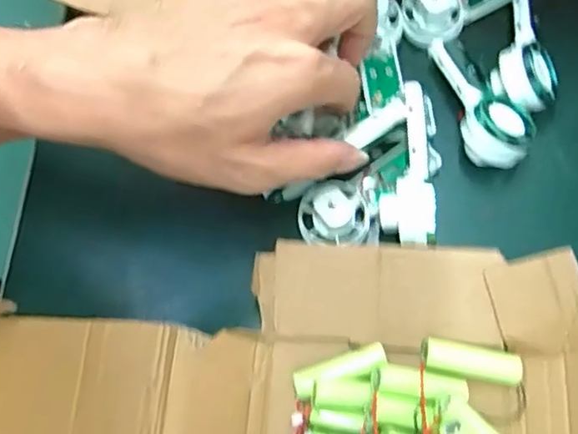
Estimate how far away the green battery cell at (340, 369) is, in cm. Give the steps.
Opposite edges: (294, 389), (385, 352)
Physical size ≈ 5.1 cm
Size in pixels = sqrt((385 - 294)^2 + (389 - 352)^2) = 98 px
Focal length ≈ 580 px
Depth = focal length * physical size / size in pixels = 580 * 5.1 / 98 = 30.2 cm
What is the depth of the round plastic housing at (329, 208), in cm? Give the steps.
Opposite edges: (296, 218), (369, 218)
Physical size ≈ 4.0 cm
Size in pixels = 369 - 296 = 73 px
Depth = focal length * physical size / size in pixels = 580 * 4.0 / 73 = 31.8 cm
